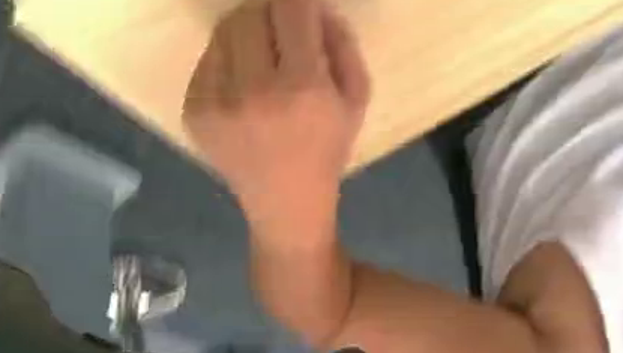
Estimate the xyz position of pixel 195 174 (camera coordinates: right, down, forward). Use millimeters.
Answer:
(-272, 1, 1666)

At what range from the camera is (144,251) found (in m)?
1.867

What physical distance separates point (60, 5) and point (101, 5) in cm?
2.1

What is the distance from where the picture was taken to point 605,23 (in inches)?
19.31

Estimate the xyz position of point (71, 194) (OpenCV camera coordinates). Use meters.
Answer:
(-0.487, 0.043, 1.451)

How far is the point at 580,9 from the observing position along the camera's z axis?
18.64 inches

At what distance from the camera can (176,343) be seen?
91.66 inches

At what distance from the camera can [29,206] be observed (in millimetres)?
1364

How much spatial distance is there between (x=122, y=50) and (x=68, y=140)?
110.5 centimetres

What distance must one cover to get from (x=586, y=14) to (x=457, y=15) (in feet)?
0.357

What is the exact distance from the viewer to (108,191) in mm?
1536

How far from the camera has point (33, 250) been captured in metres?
1.327

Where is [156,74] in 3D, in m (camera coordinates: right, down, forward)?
(-0.096, -0.064, 0.450)

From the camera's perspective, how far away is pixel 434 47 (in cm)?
47.3

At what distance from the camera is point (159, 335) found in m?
2.249
